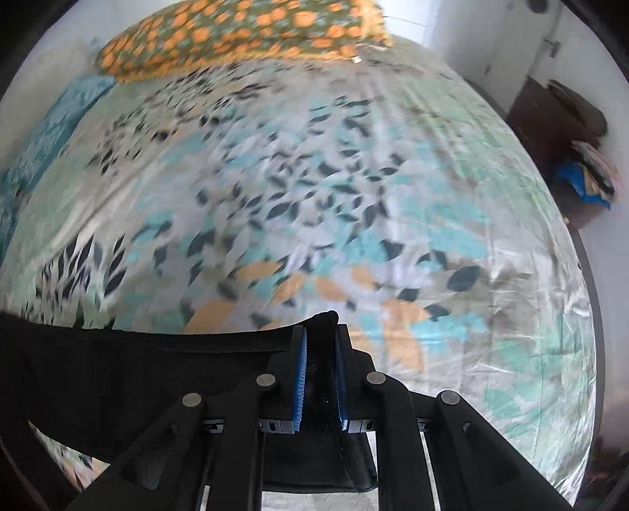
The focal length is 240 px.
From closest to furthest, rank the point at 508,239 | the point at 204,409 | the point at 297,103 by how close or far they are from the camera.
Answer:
1. the point at 204,409
2. the point at 508,239
3. the point at 297,103

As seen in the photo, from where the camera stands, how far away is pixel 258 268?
228 millimetres

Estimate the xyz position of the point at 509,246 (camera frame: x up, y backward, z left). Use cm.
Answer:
(3.1, -23.9, -24.6)

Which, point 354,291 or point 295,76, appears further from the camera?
point 295,76

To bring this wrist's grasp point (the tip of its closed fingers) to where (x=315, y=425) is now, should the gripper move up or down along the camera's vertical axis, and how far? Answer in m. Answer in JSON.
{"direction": "down", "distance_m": 0.048}

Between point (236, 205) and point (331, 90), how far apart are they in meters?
0.315

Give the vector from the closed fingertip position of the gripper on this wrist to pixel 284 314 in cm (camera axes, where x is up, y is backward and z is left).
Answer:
(-0.3, -8.3, 3.2)

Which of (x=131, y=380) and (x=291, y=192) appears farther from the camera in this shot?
(x=291, y=192)

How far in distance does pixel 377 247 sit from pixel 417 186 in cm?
10.7

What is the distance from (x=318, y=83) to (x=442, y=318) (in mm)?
472

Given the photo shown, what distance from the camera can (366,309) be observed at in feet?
0.699

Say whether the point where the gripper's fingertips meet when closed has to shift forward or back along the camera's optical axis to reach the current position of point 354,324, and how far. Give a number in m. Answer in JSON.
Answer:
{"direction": "forward", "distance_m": 0.079}

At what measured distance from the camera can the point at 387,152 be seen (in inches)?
11.49

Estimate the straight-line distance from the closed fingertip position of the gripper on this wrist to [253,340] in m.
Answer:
0.039

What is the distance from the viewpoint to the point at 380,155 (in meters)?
0.289

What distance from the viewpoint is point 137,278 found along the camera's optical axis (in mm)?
223

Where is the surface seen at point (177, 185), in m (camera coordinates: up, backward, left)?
(0.115, -0.273, 0.190)

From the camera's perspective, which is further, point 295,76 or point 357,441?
point 295,76

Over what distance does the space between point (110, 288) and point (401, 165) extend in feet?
1.324

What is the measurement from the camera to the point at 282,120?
0.323 meters

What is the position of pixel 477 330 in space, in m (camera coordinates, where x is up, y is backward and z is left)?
(-0.061, -0.202, -0.162)

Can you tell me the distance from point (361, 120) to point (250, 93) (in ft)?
0.773

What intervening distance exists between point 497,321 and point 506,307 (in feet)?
0.078

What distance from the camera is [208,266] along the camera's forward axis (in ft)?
0.751

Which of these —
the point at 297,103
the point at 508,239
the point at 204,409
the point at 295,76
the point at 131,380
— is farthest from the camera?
the point at 295,76

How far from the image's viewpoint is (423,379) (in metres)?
0.188

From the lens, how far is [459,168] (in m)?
0.287
